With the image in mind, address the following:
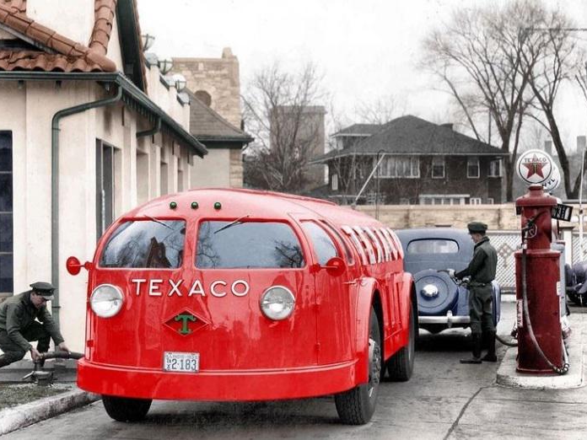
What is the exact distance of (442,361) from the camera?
14.5 metres

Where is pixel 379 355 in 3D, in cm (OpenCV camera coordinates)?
(80, 125, 990)

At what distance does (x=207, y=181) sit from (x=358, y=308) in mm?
28593

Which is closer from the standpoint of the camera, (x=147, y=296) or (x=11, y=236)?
(x=147, y=296)

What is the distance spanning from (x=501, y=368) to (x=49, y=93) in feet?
21.9

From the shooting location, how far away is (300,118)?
66937mm

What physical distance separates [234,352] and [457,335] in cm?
1046

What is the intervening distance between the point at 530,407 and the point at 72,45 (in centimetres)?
746

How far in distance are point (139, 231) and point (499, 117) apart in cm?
6241

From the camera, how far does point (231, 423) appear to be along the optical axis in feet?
30.9

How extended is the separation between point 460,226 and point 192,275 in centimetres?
5386

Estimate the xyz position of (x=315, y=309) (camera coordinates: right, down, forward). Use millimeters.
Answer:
(174, 698, 8320)

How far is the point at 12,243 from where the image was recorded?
1411 cm

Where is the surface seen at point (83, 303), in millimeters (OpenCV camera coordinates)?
(-2701, 1082, 13799)

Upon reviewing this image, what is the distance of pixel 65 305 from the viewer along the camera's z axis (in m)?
13.8

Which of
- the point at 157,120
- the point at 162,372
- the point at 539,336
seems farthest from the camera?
the point at 157,120

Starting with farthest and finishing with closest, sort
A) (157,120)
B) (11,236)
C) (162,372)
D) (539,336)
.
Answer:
(157,120) > (11,236) > (539,336) > (162,372)

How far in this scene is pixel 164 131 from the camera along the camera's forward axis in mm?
20643

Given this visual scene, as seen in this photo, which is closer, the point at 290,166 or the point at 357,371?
the point at 357,371

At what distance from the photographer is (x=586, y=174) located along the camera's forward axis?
67.1 metres

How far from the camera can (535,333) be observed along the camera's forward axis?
1182cm

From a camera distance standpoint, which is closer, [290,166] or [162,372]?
[162,372]

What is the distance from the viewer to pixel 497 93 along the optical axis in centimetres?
6818
